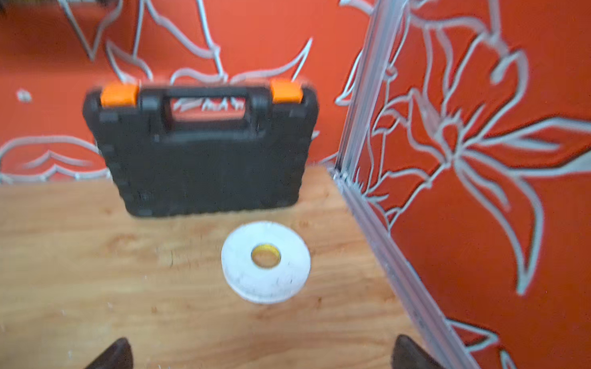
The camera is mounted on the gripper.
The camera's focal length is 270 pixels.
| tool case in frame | Yes |
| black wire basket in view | No |
